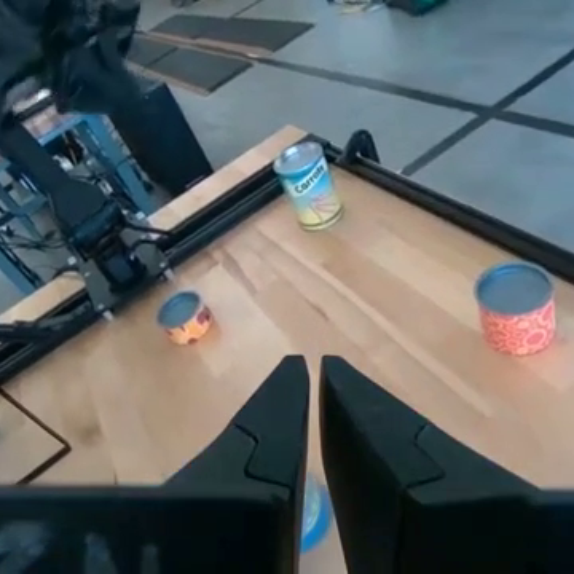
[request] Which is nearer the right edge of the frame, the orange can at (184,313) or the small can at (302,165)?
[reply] the small can
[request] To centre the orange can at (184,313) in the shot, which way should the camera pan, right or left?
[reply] left
